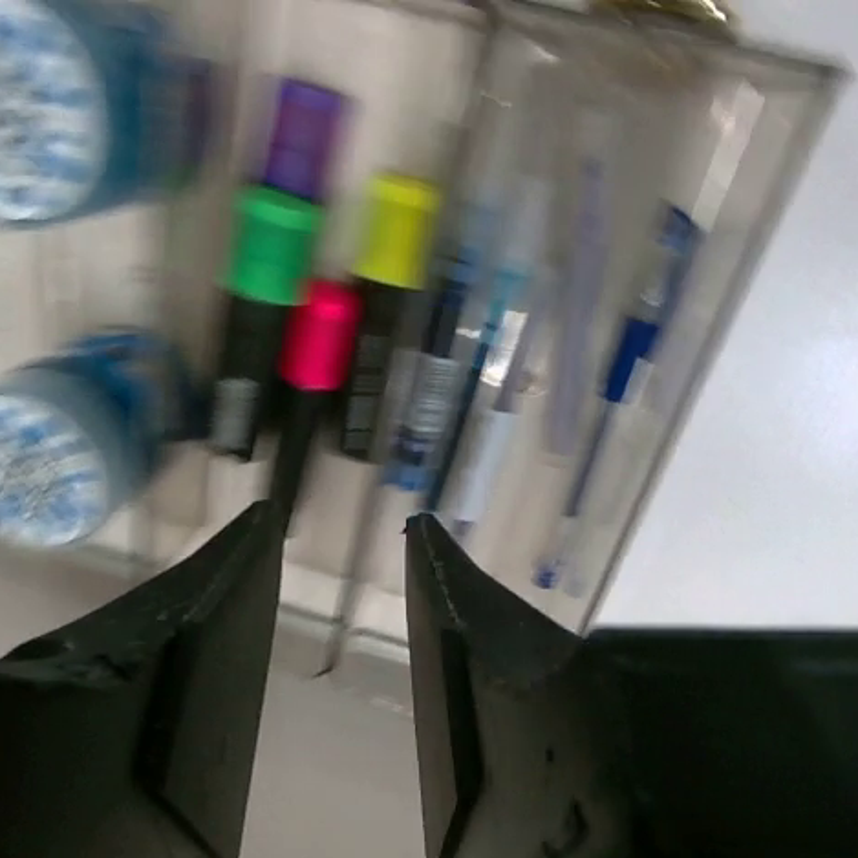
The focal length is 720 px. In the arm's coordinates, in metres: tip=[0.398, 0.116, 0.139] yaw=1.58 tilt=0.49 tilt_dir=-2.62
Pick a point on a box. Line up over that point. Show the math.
Box: pixel (736, 203)
Where the gripper would land: (442, 346)
Error right in the image ≈ 0.087 m
Error up in the image ≈ 0.051 m
Image right, in the arm's axes = (cos(yaw), sin(yaw)) = (cos(1.58), sin(1.58)) = (-0.009, 1.000)
Image up, in the arm's axes = (-sin(yaw), cos(yaw)) = (-1.000, -0.009)
Move = error right × image right + error up × image up = 0.087 × (-0.009, 1.000) + 0.051 × (-1.000, -0.009) = (-0.052, 0.087) m
Goal = tip + move = (0.398, 0.116) + (-0.052, 0.087) = (0.346, 0.203) m
Distance to move = √((-0.052)² + 0.087²) = 0.101 m
Lined up already (within 0.02 m)? 0.101 ≥ 0.02, so no
